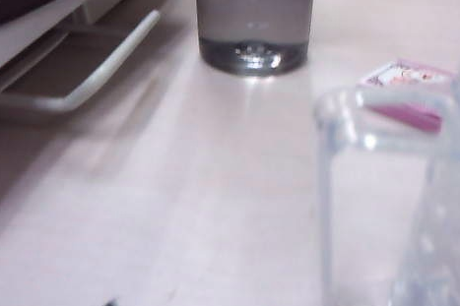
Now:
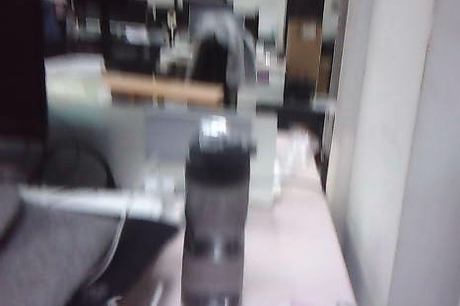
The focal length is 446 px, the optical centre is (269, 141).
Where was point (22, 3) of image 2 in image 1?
out of view
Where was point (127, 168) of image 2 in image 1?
out of view
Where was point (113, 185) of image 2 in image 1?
out of view
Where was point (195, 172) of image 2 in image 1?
out of view
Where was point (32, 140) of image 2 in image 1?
out of view
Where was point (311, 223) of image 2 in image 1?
out of view
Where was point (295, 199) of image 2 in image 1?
out of view
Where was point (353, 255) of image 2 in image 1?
out of view
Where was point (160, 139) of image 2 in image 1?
out of view
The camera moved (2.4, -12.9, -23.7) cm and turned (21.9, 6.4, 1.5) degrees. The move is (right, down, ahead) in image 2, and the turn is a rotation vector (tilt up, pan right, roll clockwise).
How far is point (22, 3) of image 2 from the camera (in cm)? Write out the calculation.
Match in image 1: out of view, so can't triangulate
Estimated depth ≈ 52.5 cm
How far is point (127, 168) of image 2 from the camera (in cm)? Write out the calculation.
Match in image 1: out of view, so can't triangulate
Estimated depth ≈ 78.9 cm
